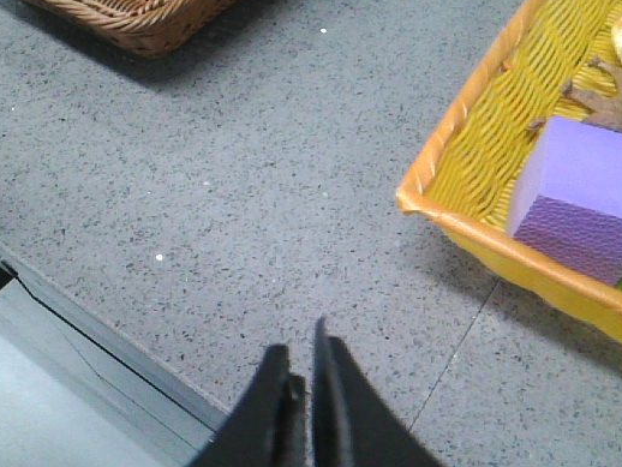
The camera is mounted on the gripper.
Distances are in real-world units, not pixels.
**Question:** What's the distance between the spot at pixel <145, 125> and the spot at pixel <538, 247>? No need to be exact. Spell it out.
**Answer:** eleven inches

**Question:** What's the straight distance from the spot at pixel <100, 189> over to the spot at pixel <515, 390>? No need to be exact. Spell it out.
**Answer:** eleven inches

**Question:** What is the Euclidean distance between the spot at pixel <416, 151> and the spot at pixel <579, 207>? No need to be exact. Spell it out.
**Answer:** six inches

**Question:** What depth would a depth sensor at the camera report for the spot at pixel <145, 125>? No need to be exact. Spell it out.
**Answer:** seventeen inches

